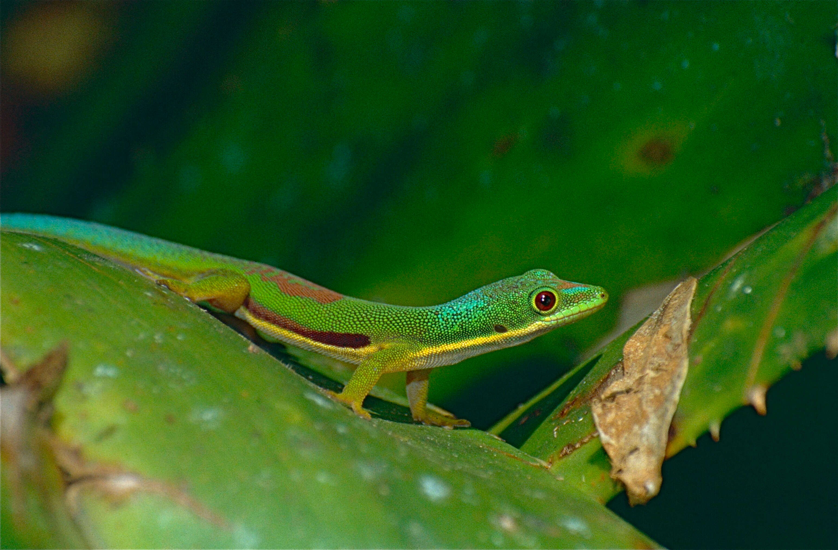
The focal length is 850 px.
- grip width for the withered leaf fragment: 9 mm.
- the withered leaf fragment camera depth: 99 mm.
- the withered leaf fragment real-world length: 27 mm.
